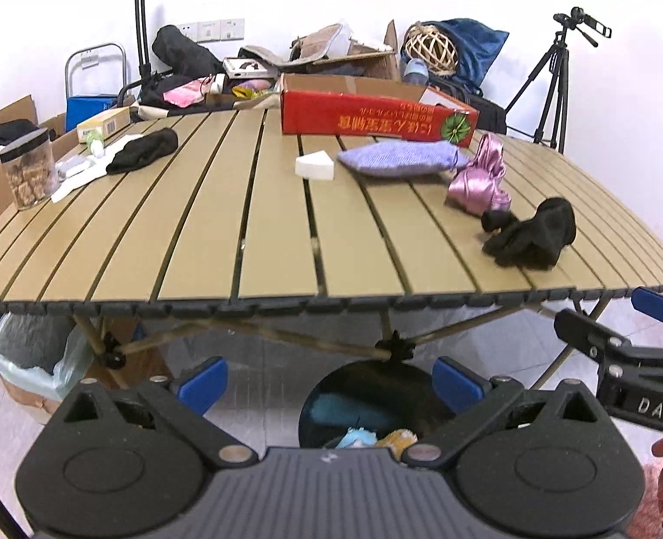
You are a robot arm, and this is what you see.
Along the camera's viewing axis, the point at x=83, y=325 is 306mm out.
In camera coordinates, the point at x=577, y=161 has a depth of 1563mm.
Of the point at x=560, y=55 and the point at x=189, y=198, the camera is farther from the point at x=560, y=55.
Taking depth into account, the point at x=189, y=198 and the point at x=577, y=161 are 2248mm apart.
Judging by eye, the point at x=338, y=434 is 580mm from the camera.
